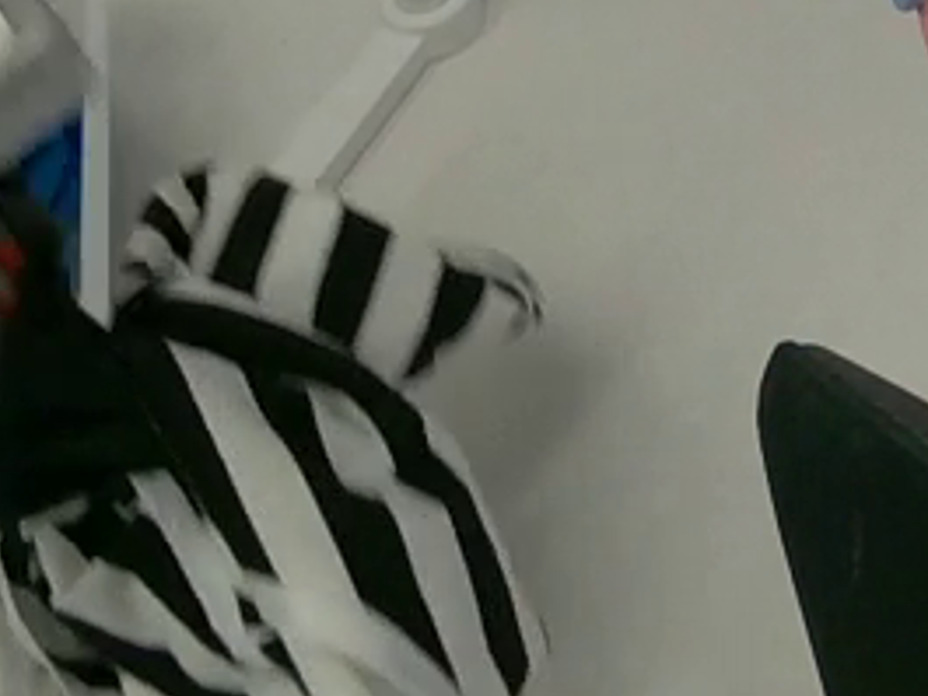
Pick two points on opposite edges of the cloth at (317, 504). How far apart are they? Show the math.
True size ≈ 13.6 cm
Edges: (32, 508), (480, 503)
Size in pixels = sqrt((480 - 32)^2 + (508 - 503)^2) = 448 px
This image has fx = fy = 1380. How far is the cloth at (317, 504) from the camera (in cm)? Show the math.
Depth = focal length * true size / size in pixels = 1380 * 13.6 / 448 = 41.9 cm
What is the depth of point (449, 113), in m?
0.752
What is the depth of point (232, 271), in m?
0.494
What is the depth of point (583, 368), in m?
0.636
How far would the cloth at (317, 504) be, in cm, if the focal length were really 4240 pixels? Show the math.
Depth = focal length * true size / size in pixels = 4240 * 13.6 / 448 = 128.7 cm
